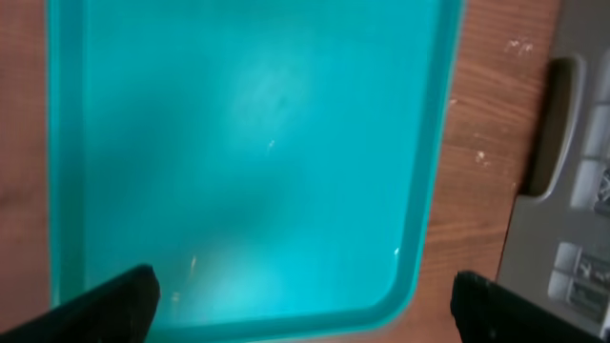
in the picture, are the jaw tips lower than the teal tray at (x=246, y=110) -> yep
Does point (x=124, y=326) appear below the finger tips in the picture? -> yep
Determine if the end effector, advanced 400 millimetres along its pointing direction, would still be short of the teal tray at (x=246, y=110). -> nope
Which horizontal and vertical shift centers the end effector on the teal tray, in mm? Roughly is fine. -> 46 millimetres left, 9 millimetres up
